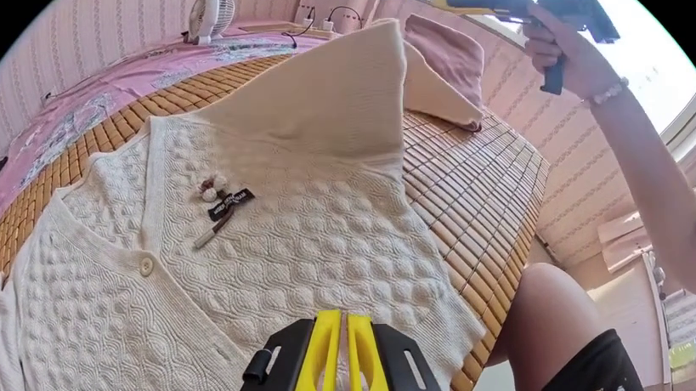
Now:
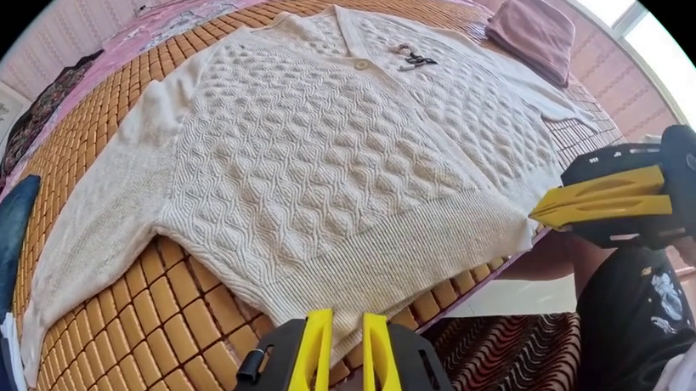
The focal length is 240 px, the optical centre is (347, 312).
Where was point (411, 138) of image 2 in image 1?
hidden
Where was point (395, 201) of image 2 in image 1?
out of view
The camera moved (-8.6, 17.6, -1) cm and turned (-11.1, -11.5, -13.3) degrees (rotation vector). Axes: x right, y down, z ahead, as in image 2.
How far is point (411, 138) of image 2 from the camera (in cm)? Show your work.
Same point in image 1: hidden, so can't triangulate
Depth ≈ 18.5 cm
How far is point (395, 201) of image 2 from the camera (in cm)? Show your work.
Same point in image 1: out of view, so can't triangulate
Depth ≈ 17.9 cm
